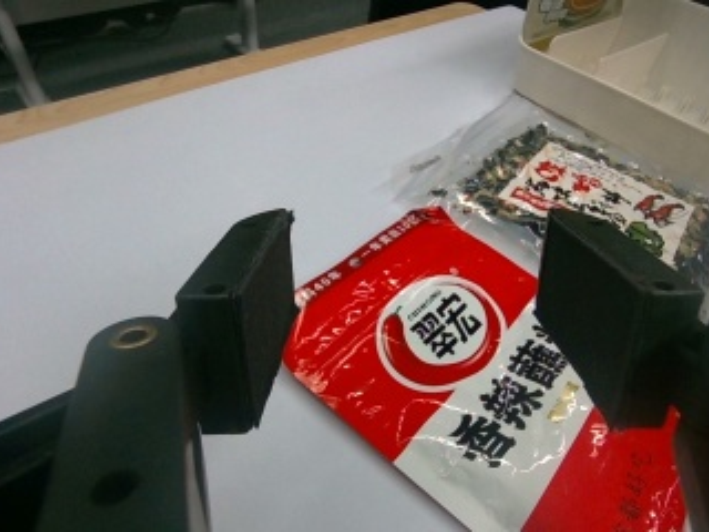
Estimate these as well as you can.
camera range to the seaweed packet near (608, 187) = 34.9 centimetres.
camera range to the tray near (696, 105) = 44.6 centimetres.
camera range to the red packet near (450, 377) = 24.4 centimetres.
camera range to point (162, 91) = 44.4 centimetres.
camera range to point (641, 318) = 7.3 centimetres.
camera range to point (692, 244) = 31.1 centimetres.
